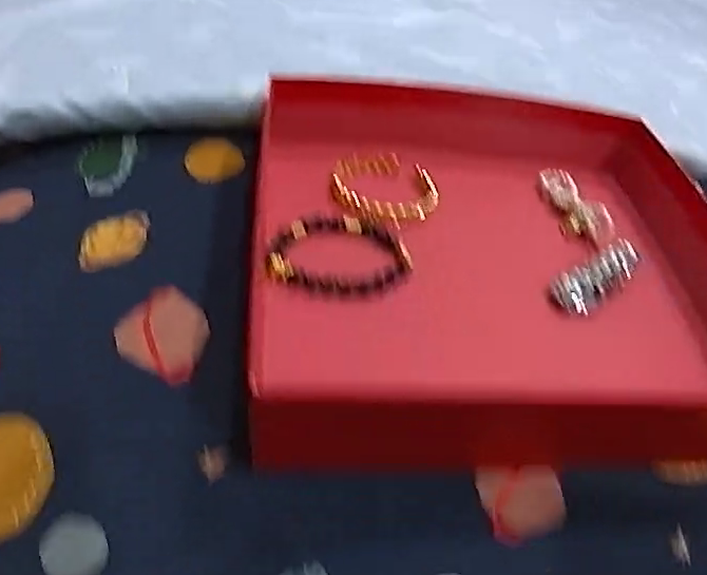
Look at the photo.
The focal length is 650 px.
Q1. camera to the surface at (587,17) longer than camera to the surface at (18,44)?
A1. yes

Q2. camera to the surface at (109,209) longer than camera to the surface at (423,419)?
A2. yes

Q3. camera to the surface at (174,295) longer than camera to the surface at (519,212)?
A3. no

Q4. how far away is the surface at (240,415) from the camera in this shot
I need it in centimetres.
A4. Estimated at 24.6cm.

Q5. Q: distance between the surface at (423,419) and the surface at (109,209)? I need it in centimetres.
A5. I'd say 22.6cm.

Q6. How far is the surface at (174,295) from the surface at (18,44)? I need it in centimetres.
A6. It comes to 28.7cm.

